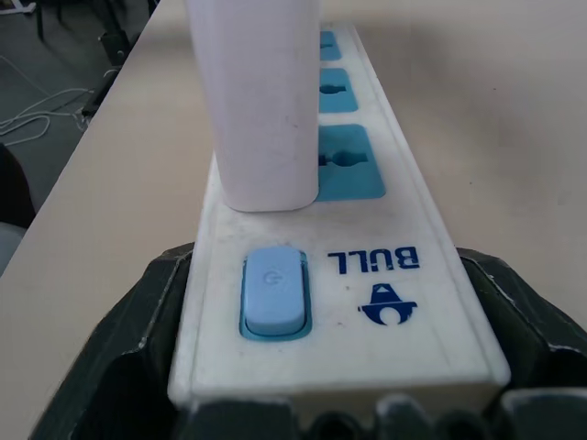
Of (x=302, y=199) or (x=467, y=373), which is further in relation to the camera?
(x=302, y=199)

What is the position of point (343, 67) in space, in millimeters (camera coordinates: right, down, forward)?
(21, -58, 138)

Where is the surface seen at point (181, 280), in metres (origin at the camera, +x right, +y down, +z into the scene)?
(-0.022, 0.012, 0.073)

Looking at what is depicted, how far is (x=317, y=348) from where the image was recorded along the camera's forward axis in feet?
0.202

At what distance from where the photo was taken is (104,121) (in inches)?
7.44

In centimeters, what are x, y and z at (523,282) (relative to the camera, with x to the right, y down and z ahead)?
(4.5, 1.2, 6.9)

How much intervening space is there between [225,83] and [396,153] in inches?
2.06

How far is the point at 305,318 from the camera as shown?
0.065m

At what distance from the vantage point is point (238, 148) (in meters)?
0.074

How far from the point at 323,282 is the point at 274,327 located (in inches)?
0.53

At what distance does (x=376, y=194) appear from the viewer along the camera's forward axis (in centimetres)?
8.6

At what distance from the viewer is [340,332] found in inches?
2.49

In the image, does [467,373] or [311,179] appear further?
[311,179]

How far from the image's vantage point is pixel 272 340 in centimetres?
6.3

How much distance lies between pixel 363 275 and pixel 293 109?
0.035 meters

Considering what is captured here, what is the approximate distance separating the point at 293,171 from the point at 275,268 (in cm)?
2.1

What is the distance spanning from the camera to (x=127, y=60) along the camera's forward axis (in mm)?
245

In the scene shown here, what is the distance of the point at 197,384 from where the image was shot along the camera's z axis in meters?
0.057

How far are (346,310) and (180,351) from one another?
3.0 centimetres

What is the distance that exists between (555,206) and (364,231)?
0.303 feet
